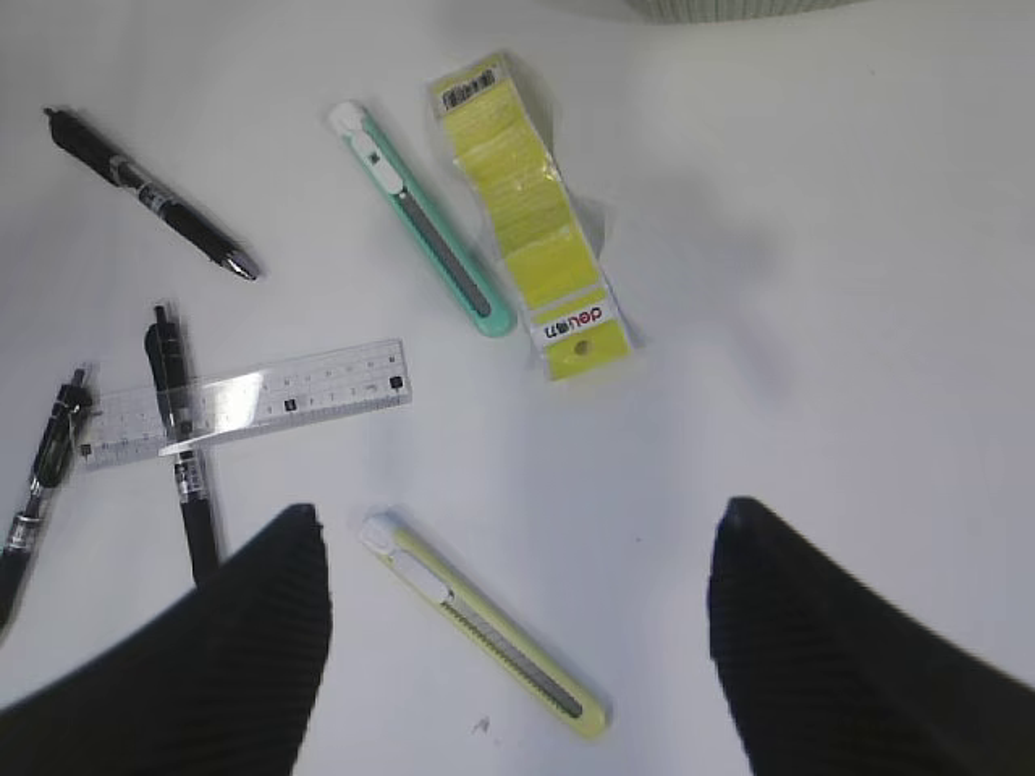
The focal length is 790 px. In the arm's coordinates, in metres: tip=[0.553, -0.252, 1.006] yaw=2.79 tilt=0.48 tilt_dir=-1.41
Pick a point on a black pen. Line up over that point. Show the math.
Black pen: pixel (70, 133)
Where the gripper would land: (633, 412)
Offset right in the picture: about -0.275 m
Offset up in the picture: about 0.134 m
Picture right, in the arm's axes = (cos(yaw), sin(yaw)) = (cos(2.79), sin(2.79)) = (-0.939, 0.344)
Picture up, in the arm's axes = (-sin(yaw), cos(yaw)) = (-0.344, -0.939)
Move = offset right * picture right + offset up * picture up = -0.275 * (-0.939, 0.344) + 0.134 * (-0.344, -0.939) = (0.212, -0.220) m
Target = tip + move = (0.553, -0.252) + (0.212, -0.220) = (0.765, -0.472) m
Distance to move = sqrt(0.212^2 + (-0.220)^2) = 0.306 m
Already lined up (within 0.02 m)? 0.306 >= 0.02, so no
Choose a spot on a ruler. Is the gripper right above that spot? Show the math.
Ruler: pixel (353, 380)
Where the gripper would land: (633, 412)
Offset right in the picture: about -0.126 m
Offset up in the picture: about 0.013 m
Picture right, in the arm's axes = (cos(yaw), sin(yaw)) = (cos(2.79), sin(2.79)) = (-0.939, 0.344)
Picture up, in the arm's axes = (-sin(yaw), cos(yaw)) = (-0.344, -0.939)
Move = offset right * picture right + offset up * picture up = -0.126 * (-0.939, 0.344) + 0.013 * (-0.344, -0.939) = (0.114, -0.056) m
Target = tip + move = (0.553, -0.252) + (0.114, -0.056) = (0.667, -0.308) m
Distance to move = sqrt(0.114^2 + (-0.056)^2) = 0.127 m
Lined up (within 0.02 m)? 0.127 >= 0.02, so no
